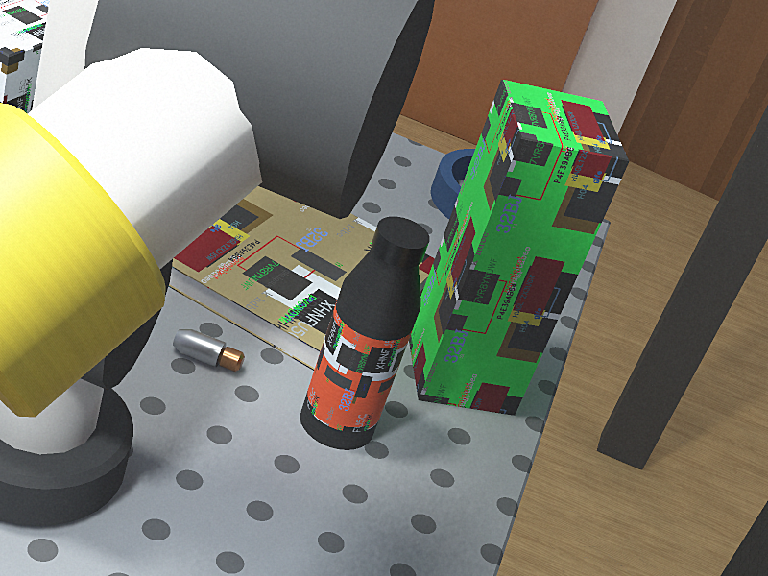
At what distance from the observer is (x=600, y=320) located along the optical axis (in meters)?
2.677

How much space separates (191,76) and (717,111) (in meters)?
2.945

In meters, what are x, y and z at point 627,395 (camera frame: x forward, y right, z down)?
(2.252, 0.416, 0.183)

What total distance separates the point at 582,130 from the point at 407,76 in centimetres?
36.9

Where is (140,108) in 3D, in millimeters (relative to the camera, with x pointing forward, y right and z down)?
(353, -65, -48)

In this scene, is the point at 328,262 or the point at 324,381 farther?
the point at 328,262

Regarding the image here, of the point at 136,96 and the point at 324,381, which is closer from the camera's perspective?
the point at 136,96

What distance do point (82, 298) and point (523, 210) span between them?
0.452 meters

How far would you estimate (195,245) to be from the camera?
88.1cm

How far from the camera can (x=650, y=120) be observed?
3.226 meters

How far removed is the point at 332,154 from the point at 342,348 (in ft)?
1.288

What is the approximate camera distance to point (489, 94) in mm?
3056

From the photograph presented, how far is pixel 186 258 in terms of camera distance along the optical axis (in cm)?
86.7

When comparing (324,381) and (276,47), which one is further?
(324,381)

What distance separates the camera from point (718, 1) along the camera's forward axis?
303.3cm

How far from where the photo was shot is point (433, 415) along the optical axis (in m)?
0.836

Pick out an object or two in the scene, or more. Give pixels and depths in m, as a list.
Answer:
- bottle (367, 338): 0.737 m

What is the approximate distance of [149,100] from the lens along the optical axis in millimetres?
354
